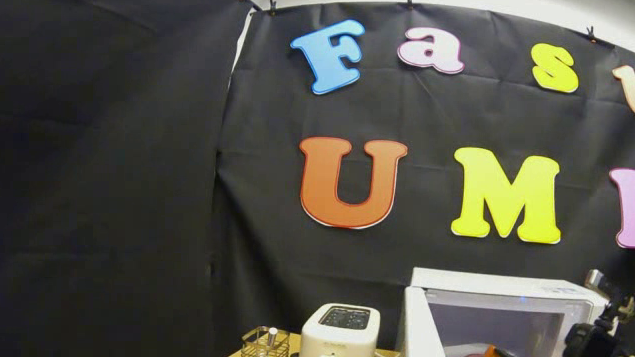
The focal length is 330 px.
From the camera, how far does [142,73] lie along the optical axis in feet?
2.656

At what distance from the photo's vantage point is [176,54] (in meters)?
0.909

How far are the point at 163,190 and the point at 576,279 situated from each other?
125.5cm

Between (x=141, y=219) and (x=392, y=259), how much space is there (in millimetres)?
712

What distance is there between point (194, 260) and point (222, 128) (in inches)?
20.27

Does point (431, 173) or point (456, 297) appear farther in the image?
point (431, 173)

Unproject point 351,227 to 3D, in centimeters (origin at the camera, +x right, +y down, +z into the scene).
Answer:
(9.7, 15.7, 89.5)

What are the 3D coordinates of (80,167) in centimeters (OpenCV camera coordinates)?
(-59.3, -6.9, 65.0)

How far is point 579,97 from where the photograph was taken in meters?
0.826

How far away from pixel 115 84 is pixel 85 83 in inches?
3.74

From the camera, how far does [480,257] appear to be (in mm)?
788

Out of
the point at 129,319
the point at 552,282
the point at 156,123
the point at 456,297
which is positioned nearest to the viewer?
the point at 456,297

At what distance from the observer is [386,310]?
2.620 ft

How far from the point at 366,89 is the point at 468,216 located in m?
0.553

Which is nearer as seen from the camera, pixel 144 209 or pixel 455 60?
pixel 144 209

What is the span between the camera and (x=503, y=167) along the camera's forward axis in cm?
84.7

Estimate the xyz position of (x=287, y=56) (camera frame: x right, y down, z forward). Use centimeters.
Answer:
(-11.3, -52.5, 112.1)

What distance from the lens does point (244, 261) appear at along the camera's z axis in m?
0.935

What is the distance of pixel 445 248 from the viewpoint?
2.689 ft

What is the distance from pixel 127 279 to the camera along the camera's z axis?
0.714 metres

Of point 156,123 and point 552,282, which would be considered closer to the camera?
point 552,282

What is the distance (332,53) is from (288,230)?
0.721 m

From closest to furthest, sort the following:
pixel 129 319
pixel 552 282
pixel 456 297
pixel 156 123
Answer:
pixel 456 297 < pixel 552 282 < pixel 129 319 < pixel 156 123
